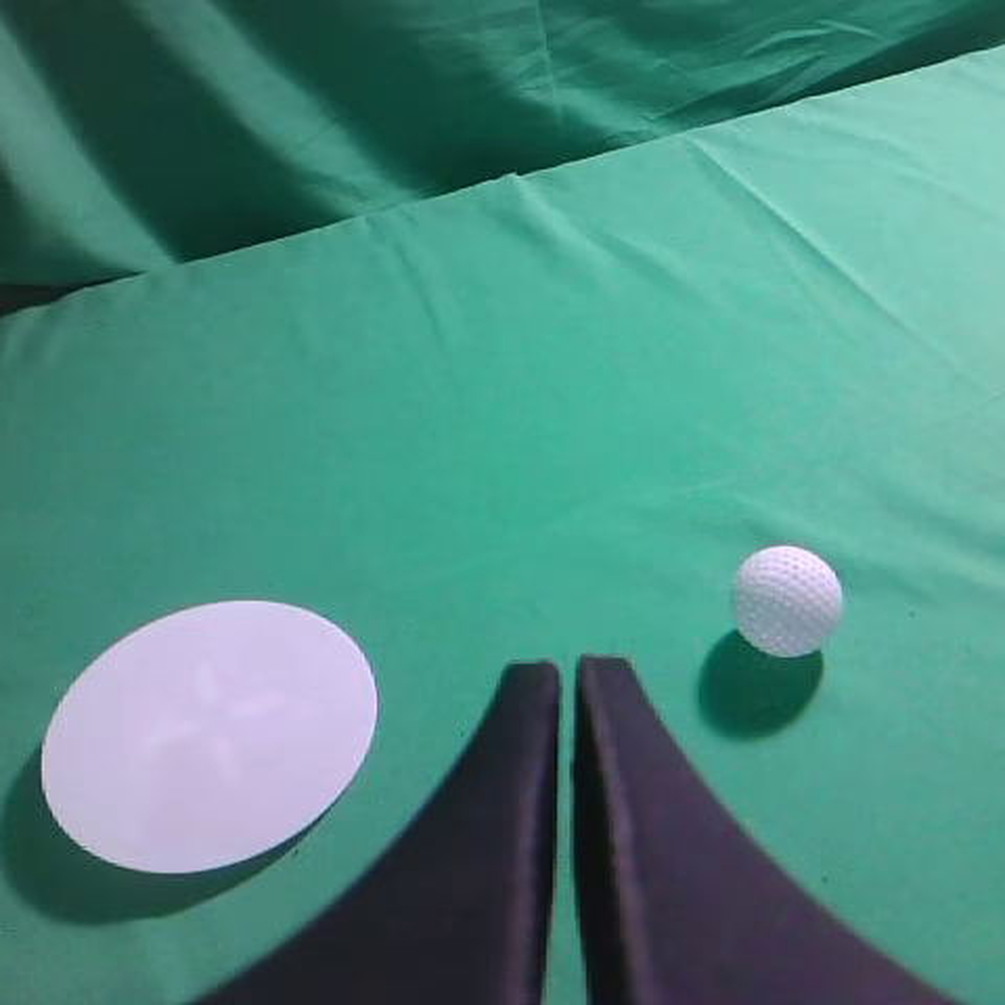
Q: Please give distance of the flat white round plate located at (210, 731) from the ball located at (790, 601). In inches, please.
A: roughly 8.6 in
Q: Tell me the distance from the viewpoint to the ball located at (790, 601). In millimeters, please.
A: roughly 361 mm
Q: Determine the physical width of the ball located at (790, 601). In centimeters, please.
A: roughly 3.7 cm
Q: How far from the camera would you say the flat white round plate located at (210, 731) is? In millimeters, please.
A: roughly 387 mm
